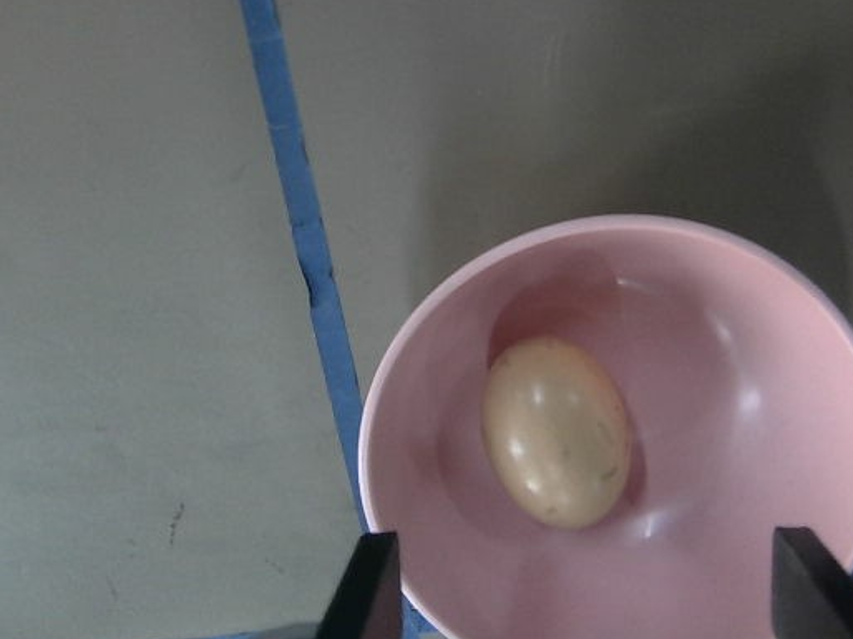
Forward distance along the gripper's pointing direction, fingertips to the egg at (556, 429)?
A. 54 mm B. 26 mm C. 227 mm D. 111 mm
A. 54 mm
